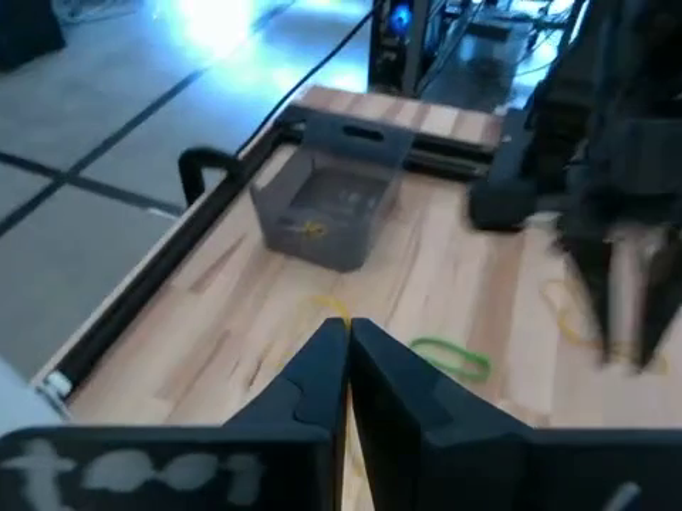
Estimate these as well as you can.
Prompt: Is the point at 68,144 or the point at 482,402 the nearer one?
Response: point at 482,402

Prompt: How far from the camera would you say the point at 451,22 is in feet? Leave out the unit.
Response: 8.7

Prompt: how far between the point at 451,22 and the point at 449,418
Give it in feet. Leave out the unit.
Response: 9.8

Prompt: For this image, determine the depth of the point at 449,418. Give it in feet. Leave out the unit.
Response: 0.2

